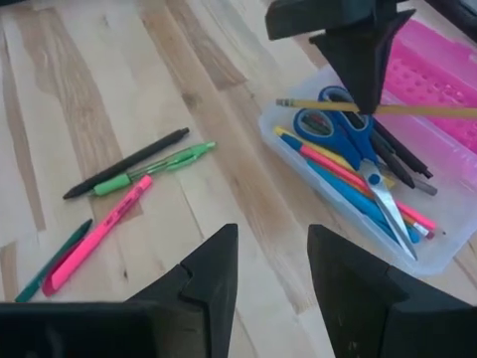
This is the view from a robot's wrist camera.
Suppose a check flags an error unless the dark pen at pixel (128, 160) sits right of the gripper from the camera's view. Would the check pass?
no

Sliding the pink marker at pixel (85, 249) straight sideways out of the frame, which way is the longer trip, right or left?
right

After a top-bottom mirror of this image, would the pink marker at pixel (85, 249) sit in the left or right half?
left

